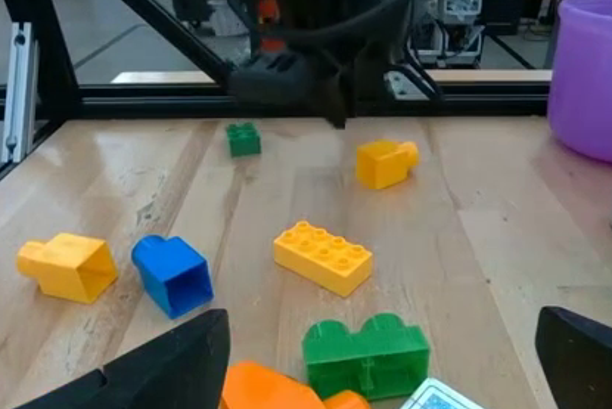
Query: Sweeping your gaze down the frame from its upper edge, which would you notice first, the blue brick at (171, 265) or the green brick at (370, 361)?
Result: the blue brick
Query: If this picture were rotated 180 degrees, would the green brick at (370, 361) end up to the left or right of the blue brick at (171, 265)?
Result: left
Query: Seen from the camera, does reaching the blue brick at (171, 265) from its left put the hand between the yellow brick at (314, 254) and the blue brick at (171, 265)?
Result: no
